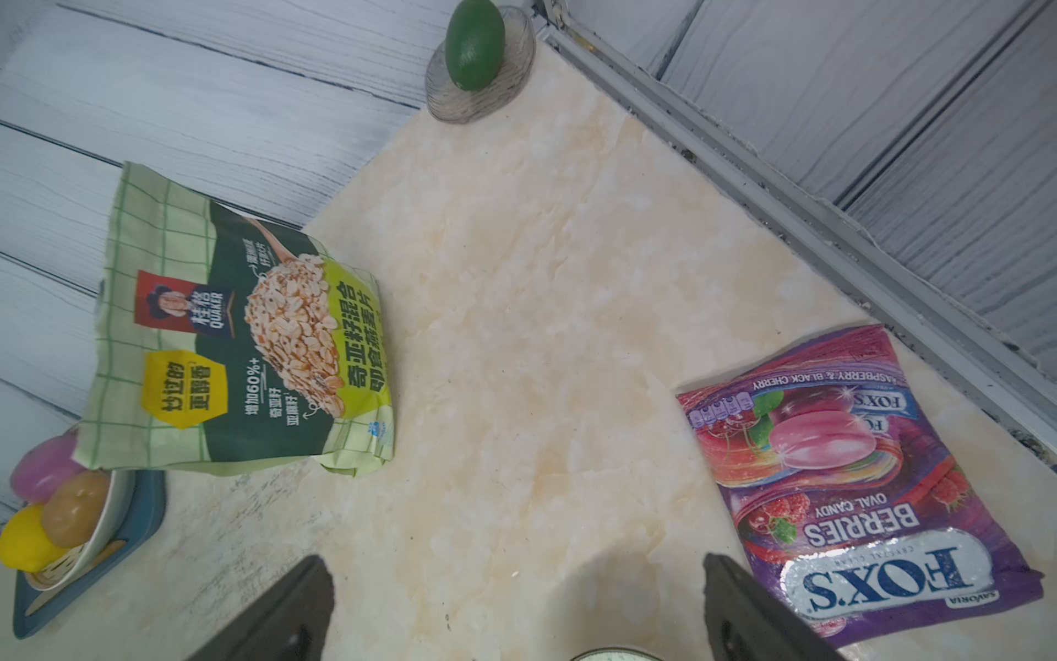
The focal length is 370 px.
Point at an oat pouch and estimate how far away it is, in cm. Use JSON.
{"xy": [244, 377], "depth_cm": 26.0}
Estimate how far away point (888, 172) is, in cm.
24.9
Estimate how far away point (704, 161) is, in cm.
31.7
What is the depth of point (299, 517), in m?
0.392
